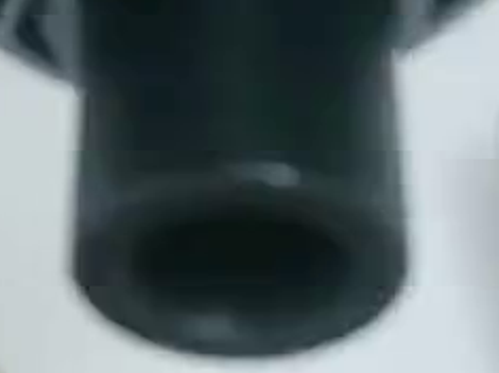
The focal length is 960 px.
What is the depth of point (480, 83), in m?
0.25
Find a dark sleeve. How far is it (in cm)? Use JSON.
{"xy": [236, 157], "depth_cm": 10.0}
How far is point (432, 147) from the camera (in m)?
0.25
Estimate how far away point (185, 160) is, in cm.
10.2
